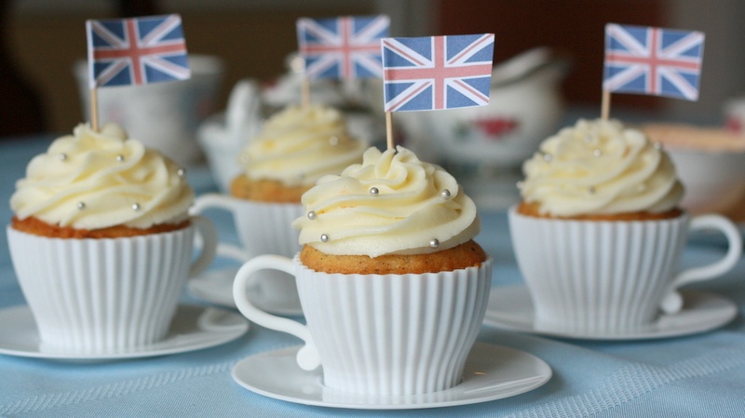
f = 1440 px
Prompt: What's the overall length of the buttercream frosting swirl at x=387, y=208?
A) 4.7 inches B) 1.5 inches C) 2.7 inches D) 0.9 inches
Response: C) 2.7 inches

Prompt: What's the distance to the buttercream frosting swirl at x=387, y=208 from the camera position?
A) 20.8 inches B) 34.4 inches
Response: A) 20.8 inches

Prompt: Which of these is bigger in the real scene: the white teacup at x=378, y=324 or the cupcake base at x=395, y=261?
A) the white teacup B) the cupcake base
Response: A) the white teacup

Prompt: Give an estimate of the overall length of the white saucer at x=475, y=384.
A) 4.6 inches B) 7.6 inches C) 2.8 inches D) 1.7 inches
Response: A) 4.6 inches

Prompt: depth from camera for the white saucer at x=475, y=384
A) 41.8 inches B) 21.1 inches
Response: B) 21.1 inches

